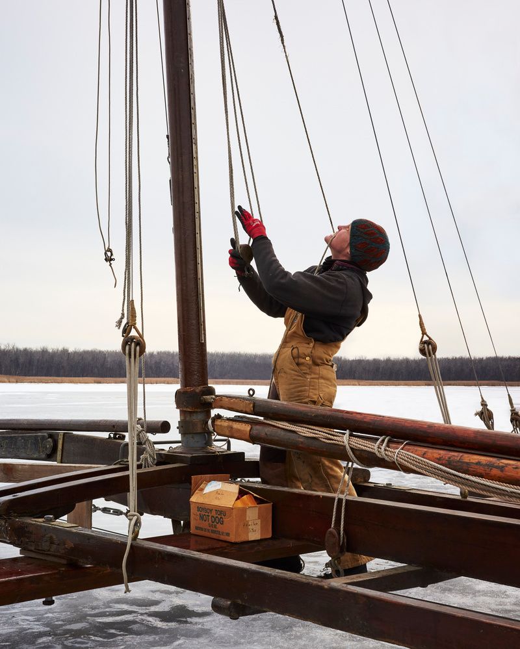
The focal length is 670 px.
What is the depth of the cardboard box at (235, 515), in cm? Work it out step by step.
Edges: (190, 511), (272, 511)
Physical span ≈ 31.5 cm
Apparent span = 272 - 190 = 82 px
Distance = focal length · physical span / apparent span = 670 · 31.5 / 82 = 257.4 cm
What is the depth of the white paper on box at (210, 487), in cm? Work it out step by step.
Edges: (204, 488), (221, 483)
Physical span ≈ 7.4 cm
Apparent span = √((221 - 204)² + (488 - 483)²) = 18 px
Distance = focal length · physical span / apparent span = 670 · 7.4 / 18 = 275.4 cm
